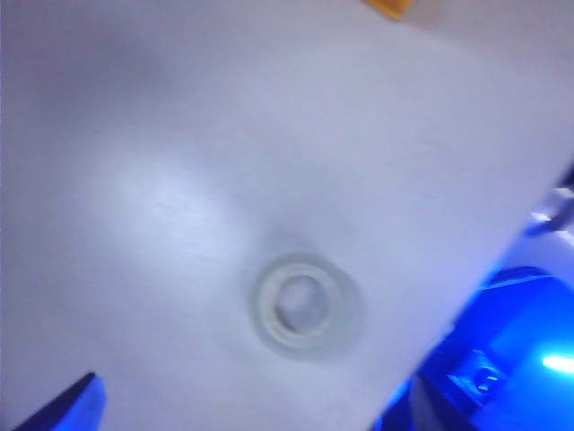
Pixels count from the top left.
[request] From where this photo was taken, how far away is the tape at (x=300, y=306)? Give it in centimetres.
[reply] roughly 19.5 cm
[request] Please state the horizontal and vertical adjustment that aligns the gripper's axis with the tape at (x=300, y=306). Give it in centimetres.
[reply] 1.1 cm to the right, then 5.3 cm down
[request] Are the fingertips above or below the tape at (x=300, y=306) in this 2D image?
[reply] below
